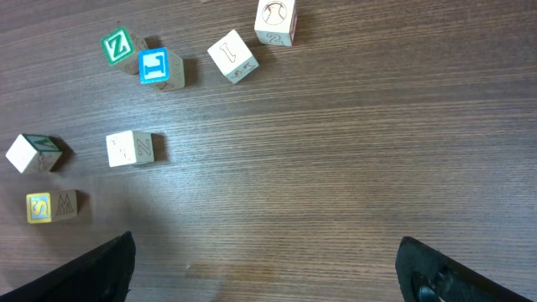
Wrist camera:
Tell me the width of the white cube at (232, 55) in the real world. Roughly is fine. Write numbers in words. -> Three centimetres.
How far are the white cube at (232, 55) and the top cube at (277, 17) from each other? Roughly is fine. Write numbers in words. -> Five centimetres.
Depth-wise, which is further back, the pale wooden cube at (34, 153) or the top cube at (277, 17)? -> The pale wooden cube.
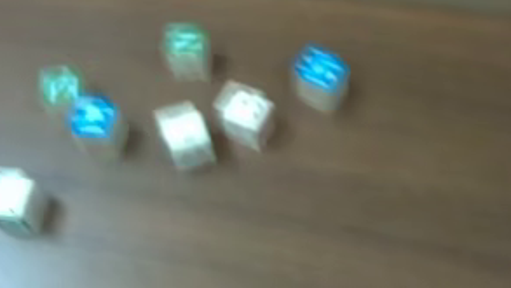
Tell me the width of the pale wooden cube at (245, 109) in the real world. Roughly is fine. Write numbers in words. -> Five centimetres.
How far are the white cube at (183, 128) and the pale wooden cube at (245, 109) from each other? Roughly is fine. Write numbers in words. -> Five centimetres.
